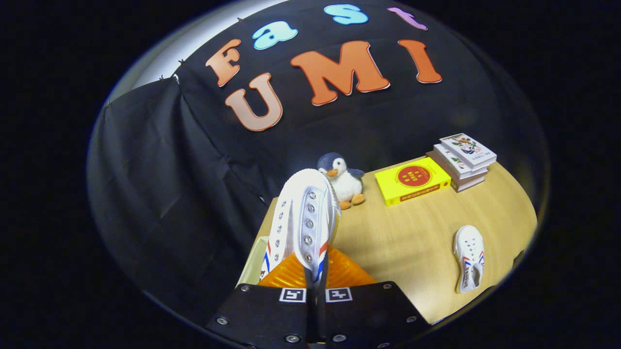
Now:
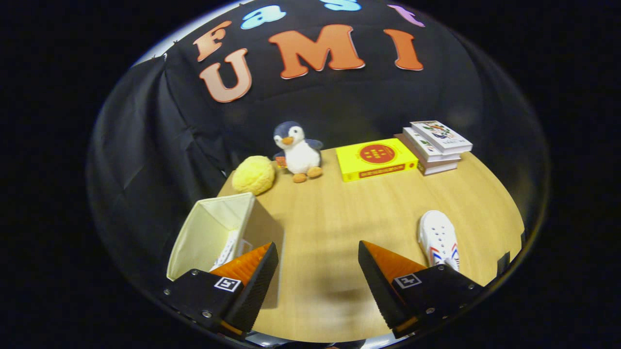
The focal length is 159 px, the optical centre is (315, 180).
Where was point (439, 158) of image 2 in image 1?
[469, 174]
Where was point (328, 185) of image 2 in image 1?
[371, 210]
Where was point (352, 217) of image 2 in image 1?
[399, 239]
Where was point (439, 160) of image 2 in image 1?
[470, 176]
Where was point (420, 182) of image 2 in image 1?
[454, 198]
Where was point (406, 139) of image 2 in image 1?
[438, 157]
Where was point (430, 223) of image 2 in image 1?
[463, 237]
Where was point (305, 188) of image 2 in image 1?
[351, 215]
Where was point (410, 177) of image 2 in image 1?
[444, 195]
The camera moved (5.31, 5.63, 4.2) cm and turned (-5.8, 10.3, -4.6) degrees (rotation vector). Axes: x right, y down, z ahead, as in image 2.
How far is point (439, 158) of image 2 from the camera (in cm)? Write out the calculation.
In image 1: (469, 174)
Lens distortion: too large to triangulate
Depth by eye ≈ 38.8 cm
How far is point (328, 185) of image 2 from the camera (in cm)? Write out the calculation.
In image 1: (371, 210)
Lens distortion: too large to triangulate
Depth by eye ≈ 50.3 cm
